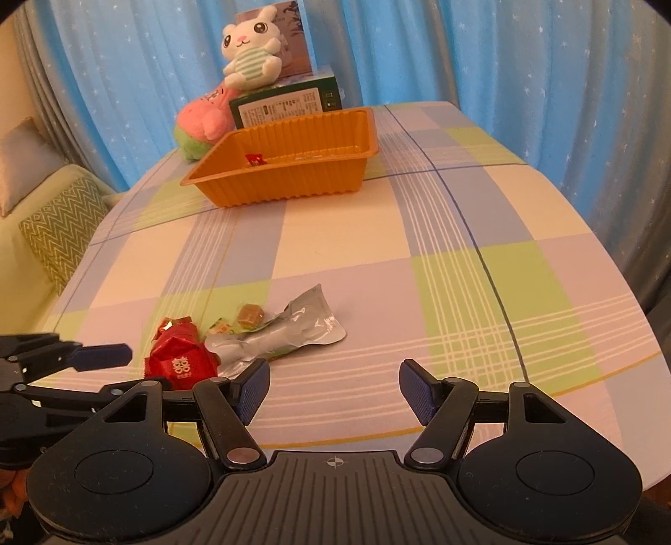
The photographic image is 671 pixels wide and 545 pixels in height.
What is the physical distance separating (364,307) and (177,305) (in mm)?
206

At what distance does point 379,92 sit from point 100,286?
2.708 ft

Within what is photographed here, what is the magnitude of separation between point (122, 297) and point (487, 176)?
0.528m

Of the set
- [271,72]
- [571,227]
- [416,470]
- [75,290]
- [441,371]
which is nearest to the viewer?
[416,470]

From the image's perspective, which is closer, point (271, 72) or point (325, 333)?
point (325, 333)

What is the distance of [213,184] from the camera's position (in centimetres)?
38.6

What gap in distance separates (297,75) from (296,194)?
0.349m

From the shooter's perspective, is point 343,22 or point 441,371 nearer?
point 441,371

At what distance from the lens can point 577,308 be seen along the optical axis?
0.226 m

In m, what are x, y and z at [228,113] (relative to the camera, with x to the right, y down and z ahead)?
(-0.230, -0.383, 0.576)

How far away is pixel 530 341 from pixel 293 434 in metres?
0.200

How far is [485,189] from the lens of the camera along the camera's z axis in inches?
14.50

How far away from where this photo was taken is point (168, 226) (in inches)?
17.51

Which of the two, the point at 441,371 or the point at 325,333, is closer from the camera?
the point at 441,371

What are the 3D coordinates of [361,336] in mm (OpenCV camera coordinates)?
(22, 38, 257)

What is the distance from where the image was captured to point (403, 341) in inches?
9.71

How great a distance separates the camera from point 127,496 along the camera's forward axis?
0.038m

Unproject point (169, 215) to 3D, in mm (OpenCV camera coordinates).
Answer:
(-277, -125, 467)

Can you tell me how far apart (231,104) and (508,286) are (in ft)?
1.749

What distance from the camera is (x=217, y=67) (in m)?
0.742

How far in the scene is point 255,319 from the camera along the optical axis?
275 millimetres

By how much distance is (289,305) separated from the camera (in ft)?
0.813

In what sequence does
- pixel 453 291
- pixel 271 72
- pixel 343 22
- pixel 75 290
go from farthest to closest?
pixel 343 22 → pixel 271 72 → pixel 75 290 → pixel 453 291
